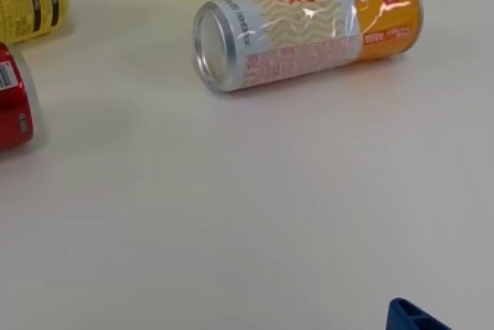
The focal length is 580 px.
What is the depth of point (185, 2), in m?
0.44
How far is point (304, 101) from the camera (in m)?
0.34
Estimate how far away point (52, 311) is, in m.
0.22
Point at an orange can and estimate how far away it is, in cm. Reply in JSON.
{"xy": [307, 30], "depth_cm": 32.3}
